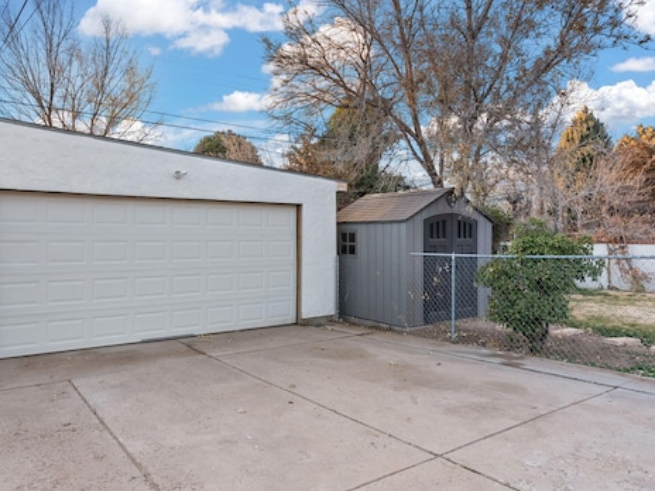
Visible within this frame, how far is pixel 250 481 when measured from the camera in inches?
109

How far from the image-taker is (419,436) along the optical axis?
3.52 m

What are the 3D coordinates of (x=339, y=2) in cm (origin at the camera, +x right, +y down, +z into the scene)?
(25, -587, 1184)

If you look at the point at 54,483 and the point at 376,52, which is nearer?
the point at 54,483

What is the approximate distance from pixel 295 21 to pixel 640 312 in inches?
390

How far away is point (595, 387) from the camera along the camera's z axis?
4904 millimetres

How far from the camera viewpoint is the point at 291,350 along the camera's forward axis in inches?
247

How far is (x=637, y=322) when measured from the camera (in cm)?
916

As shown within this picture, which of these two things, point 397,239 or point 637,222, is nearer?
point 397,239

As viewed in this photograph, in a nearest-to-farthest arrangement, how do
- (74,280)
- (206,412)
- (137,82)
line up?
1. (206,412)
2. (74,280)
3. (137,82)

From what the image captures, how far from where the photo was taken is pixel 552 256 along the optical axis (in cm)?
599

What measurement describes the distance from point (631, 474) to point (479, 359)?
304 centimetres

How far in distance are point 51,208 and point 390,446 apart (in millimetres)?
4897

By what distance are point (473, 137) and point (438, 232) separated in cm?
312

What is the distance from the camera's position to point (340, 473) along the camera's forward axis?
290 centimetres

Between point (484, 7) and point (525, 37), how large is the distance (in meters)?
1.22

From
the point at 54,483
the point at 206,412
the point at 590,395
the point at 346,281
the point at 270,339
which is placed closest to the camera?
the point at 54,483

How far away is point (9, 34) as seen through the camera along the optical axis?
40.2 feet

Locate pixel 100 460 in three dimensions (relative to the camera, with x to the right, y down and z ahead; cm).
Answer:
(-144, 137, 292)

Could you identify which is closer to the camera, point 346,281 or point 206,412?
point 206,412

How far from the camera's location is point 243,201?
7434mm

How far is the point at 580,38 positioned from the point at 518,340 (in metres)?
7.68

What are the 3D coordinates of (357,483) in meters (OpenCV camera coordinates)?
(0.17, 1.36, 2.79)
